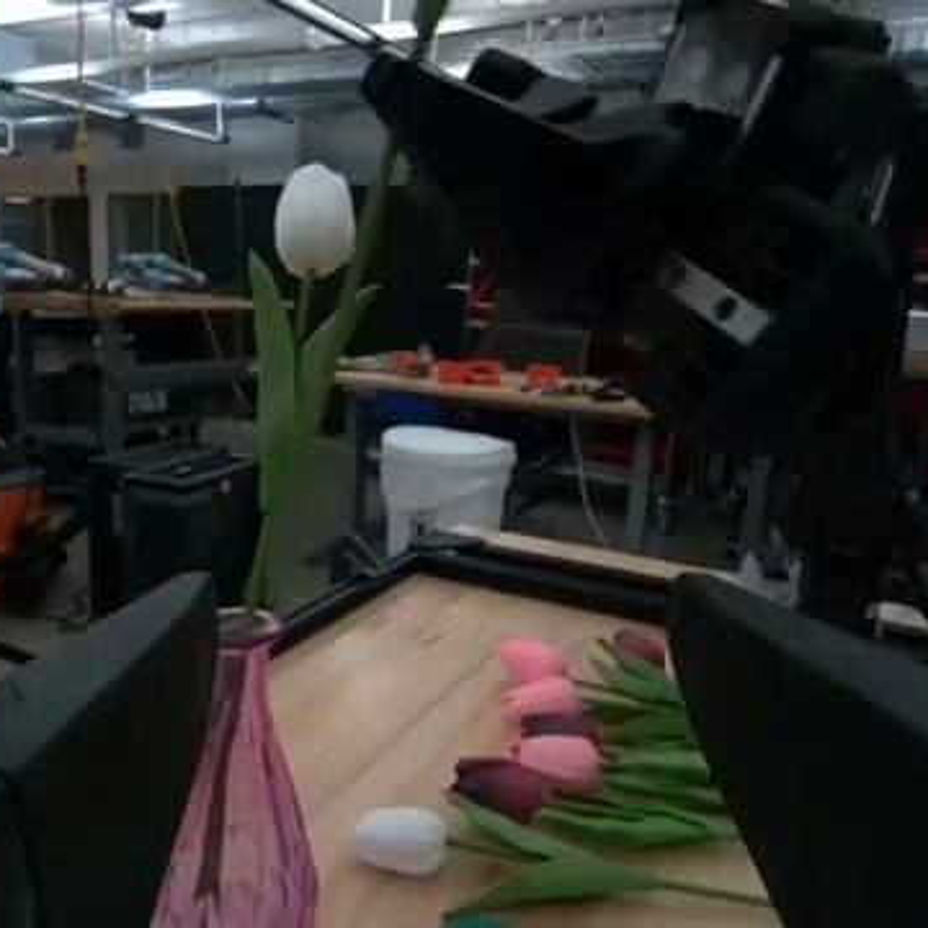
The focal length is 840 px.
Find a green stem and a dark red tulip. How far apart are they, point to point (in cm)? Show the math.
Green stem: at (666, 885), depth ≈ 39.3 cm
Dark red tulip: at (498, 784), depth ≈ 44.6 cm
Gap in the image plane ≈ 7.8 cm
Depth gap = 44.6 - 39.3 = 5.3 cm
Distance = sqrt(gap in the image plane^2 + depth gap^2) = sqrt(7.8^2 + 5.3^2) = 9.4 cm
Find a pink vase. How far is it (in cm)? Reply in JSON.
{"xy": [241, 880], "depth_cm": 33.3}
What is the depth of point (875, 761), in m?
0.07
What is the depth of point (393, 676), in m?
0.61
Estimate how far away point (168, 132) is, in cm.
526.3
